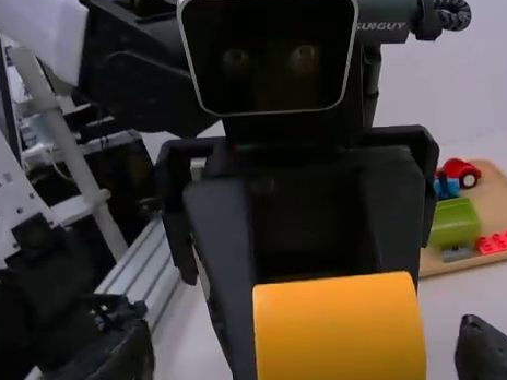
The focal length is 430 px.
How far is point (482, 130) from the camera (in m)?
0.818
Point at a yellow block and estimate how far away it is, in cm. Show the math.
Position in the image: (339, 340)
Edges: (256, 366), (424, 354)
Size in pixels = sqrt((424 - 256)^2 + (366 - 354)^2) = 168 px
Real size: about 3.1 cm
Distance from the camera = focal length * real size / size in pixels = 430 * 3.1 / 168 = 7.9 cm
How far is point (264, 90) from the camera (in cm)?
12.3
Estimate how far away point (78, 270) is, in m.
0.413
